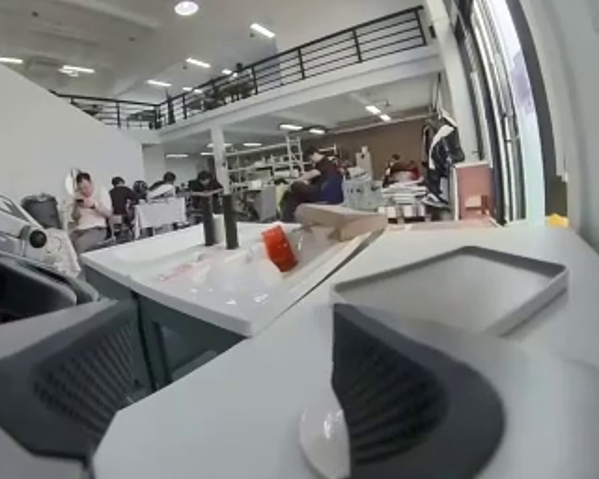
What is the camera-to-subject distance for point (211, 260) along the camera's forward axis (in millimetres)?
808

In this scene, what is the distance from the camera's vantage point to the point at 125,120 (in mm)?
5821

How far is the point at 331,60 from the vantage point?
4.91 metres

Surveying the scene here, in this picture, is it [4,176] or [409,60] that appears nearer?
[4,176]

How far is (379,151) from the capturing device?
691.4 centimetres

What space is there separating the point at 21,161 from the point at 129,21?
171.78 inches

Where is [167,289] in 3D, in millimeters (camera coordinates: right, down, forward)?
(-288, 124, 594)

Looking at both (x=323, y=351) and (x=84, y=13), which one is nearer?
(x=323, y=351)

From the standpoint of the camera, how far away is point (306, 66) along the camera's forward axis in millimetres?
5032

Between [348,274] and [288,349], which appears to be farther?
[348,274]

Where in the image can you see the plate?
(320, 438)

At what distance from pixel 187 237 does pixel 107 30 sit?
23.777 feet

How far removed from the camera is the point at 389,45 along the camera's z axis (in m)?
4.61

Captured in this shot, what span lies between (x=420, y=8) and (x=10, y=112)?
7.64m

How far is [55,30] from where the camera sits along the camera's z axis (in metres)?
3.59

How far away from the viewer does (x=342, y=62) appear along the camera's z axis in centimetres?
489.4

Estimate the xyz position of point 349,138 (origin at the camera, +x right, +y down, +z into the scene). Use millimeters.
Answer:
(1361, -2498, 6992)

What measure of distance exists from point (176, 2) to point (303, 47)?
3.22 meters
